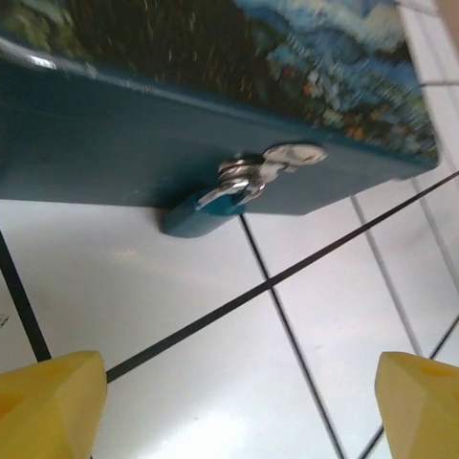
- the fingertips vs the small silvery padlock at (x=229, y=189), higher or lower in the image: lower
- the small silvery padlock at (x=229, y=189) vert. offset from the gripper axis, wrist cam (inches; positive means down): -1
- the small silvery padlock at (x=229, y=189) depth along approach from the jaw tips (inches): 2
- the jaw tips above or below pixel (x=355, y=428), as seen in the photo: above
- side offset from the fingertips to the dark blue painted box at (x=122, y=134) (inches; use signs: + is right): -1
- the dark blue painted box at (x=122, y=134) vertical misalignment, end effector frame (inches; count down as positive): -2
